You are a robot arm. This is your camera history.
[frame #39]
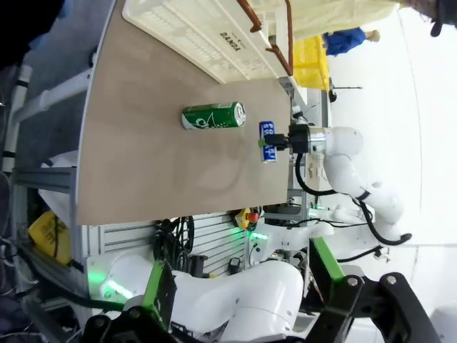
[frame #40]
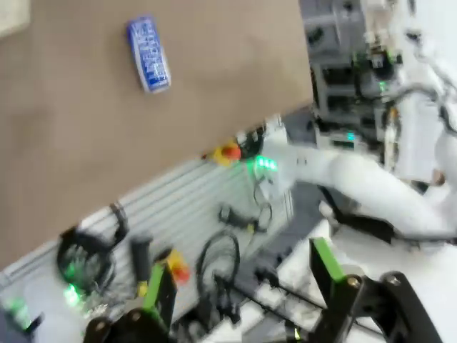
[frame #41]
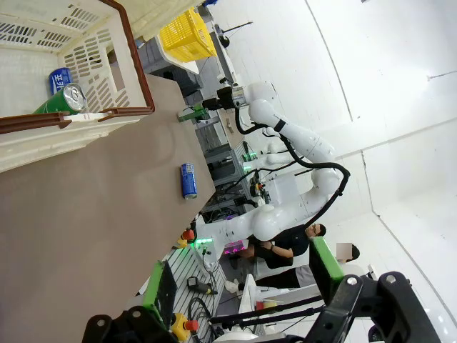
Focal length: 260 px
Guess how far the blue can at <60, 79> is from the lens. 429 mm
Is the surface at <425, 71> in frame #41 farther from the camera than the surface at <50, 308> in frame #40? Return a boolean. true
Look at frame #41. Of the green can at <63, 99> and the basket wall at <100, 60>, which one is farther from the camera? the basket wall
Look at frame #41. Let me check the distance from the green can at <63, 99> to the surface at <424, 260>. 4023 mm
